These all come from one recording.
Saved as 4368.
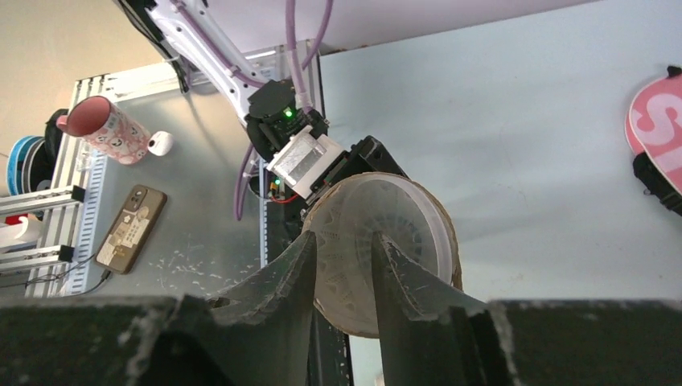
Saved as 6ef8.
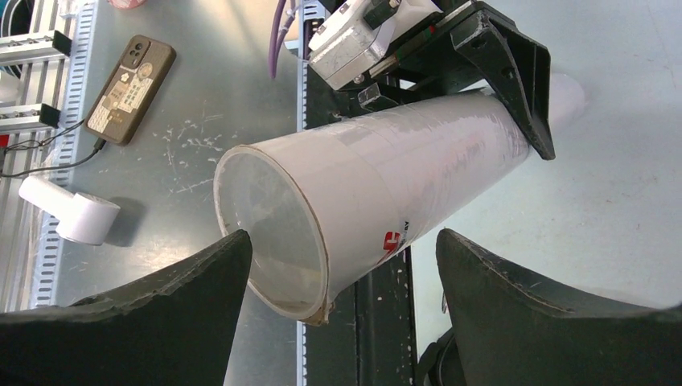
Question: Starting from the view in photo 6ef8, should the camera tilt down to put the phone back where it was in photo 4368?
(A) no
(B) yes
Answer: (A)

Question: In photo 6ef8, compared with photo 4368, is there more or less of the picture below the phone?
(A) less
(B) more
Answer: (B)

